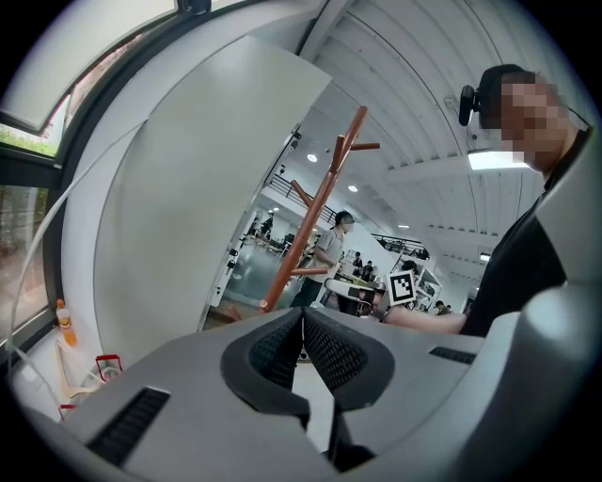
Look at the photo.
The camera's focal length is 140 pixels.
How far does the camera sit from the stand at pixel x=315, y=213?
14 inches
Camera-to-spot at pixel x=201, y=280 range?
14 inches
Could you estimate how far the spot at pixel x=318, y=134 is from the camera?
71 inches
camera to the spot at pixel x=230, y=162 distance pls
13 inches
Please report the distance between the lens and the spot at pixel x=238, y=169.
13 inches
